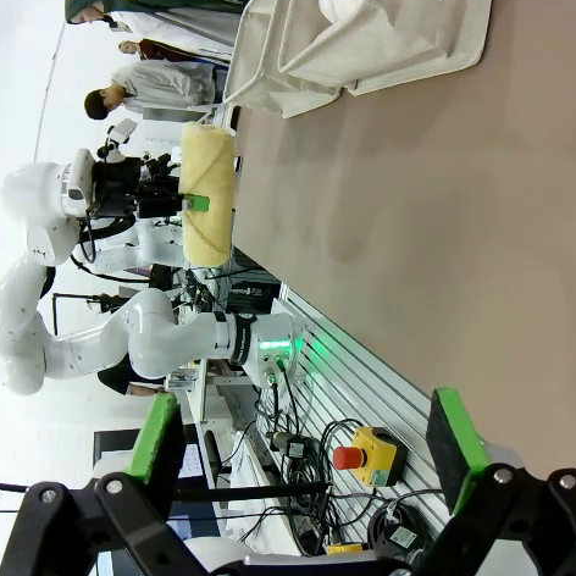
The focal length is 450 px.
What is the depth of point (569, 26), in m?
0.264
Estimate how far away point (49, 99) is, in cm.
446.4
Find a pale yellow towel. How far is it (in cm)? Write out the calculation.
Pixel: (209, 194)
Edges: (201, 265), (210, 125)
Span in the image = sqrt((210 - 201)^2 + (265 - 125)^2) = 140 px
True span ≈ 21.2 cm
Distance = focal length * true span / span in the image = 450 * 21.2 / 140 = 68.1 cm
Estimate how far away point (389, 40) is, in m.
0.361
